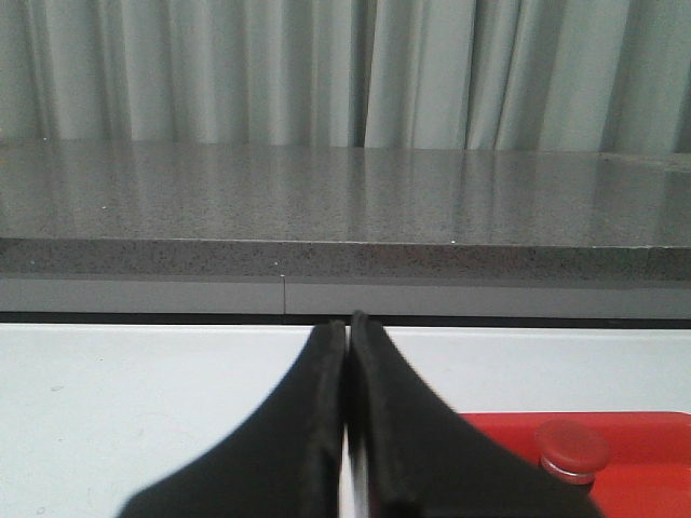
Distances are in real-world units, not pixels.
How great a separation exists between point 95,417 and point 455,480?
1.439 ft

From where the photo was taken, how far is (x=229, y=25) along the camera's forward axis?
39.47 inches

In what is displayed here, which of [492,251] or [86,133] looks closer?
[492,251]

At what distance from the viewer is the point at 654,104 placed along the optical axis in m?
1.000

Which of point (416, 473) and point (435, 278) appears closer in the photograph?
point (416, 473)

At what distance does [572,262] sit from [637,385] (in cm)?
13.3

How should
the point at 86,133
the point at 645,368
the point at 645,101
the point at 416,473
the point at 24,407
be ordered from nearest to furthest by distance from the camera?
1. the point at 416,473
2. the point at 24,407
3. the point at 645,368
4. the point at 645,101
5. the point at 86,133

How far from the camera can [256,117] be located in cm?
106.1

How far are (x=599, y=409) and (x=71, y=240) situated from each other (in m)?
0.517

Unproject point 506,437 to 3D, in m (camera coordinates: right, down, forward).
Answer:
(0.114, 0.144, 0.378)

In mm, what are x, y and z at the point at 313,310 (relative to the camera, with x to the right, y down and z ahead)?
(-36, 83, 581)

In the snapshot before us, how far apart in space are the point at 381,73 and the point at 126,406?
74.1 centimetres

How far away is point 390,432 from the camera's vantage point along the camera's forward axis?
0.072m

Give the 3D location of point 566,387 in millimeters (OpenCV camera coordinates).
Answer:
(196, 137, 476)

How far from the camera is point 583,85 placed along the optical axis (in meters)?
1.008

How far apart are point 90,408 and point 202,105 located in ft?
2.384

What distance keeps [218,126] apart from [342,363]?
101.5 centimetres

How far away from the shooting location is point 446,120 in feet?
3.374

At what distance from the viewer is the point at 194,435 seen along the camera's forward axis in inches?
16.06

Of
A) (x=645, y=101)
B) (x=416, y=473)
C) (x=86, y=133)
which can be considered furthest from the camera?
(x=86, y=133)

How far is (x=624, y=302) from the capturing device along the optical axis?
0.583 metres

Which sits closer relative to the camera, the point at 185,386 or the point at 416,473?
the point at 416,473

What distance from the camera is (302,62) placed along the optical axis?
3.354ft
